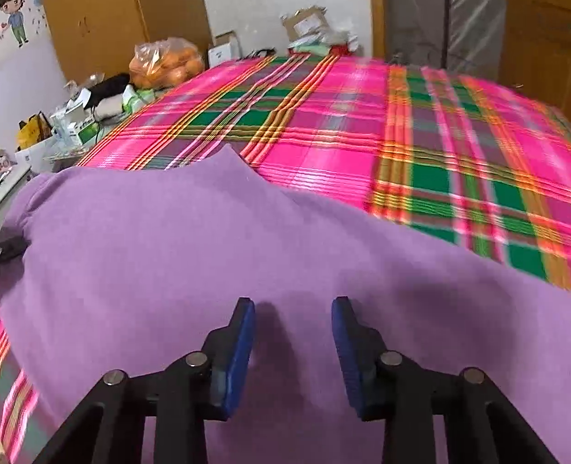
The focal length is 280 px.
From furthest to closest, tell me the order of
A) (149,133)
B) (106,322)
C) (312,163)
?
(149,133) → (312,163) → (106,322)

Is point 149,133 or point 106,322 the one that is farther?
point 149,133

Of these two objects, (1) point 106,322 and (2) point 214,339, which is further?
(1) point 106,322

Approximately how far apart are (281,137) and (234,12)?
1557mm

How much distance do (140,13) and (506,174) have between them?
1415mm

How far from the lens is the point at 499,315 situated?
0.110 metres

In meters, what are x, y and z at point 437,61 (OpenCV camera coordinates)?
(0.948, -1.072, 1.335)

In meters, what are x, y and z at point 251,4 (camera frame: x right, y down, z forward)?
(-0.202, -1.281, 1.194)

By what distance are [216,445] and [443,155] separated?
0.923ft

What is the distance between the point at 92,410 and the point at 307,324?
103 millimetres

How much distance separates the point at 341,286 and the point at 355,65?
45.9cm

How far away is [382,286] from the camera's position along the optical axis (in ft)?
0.443

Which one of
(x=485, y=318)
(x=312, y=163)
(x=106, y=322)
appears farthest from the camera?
(x=312, y=163)

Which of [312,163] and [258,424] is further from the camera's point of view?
[312,163]

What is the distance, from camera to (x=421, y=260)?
0.451 ft

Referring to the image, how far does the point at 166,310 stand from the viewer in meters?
0.150

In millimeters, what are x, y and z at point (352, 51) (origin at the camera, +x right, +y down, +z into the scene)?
(322, -888, 1146)

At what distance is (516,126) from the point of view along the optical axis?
26.5 centimetres

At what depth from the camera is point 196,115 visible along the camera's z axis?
35.9 cm

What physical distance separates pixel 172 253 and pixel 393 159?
0.645 ft

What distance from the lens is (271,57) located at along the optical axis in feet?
1.775

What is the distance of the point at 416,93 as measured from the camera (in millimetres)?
335

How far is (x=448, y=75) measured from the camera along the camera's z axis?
1.298 feet
